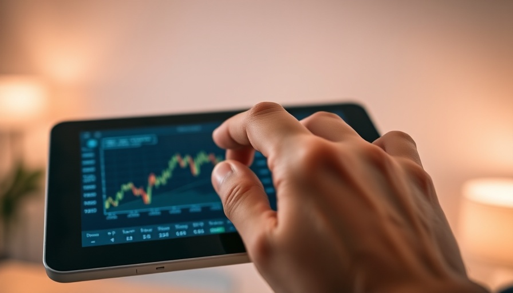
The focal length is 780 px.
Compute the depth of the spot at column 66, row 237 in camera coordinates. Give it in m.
0.47 metres
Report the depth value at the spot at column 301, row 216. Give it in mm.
373 millimetres
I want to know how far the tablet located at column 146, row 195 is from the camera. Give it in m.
0.49 metres
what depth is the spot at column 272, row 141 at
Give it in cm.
40 centimetres
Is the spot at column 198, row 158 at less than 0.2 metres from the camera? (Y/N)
N
